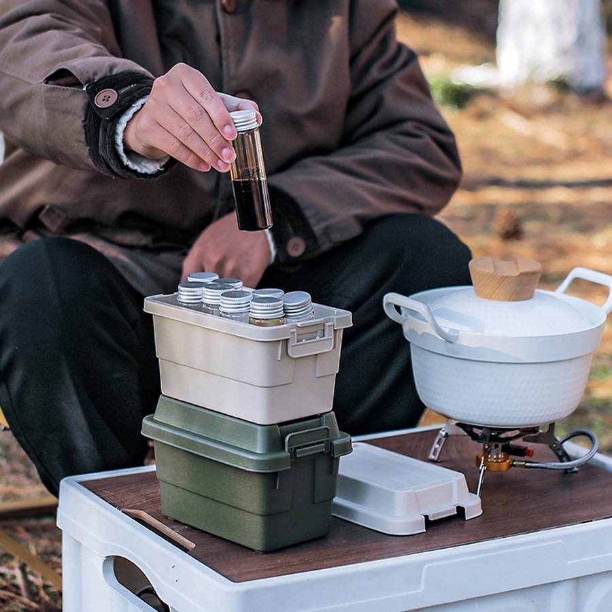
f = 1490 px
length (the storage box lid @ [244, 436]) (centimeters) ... 18
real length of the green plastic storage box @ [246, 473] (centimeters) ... 18
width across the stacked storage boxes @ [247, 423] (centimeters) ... 17
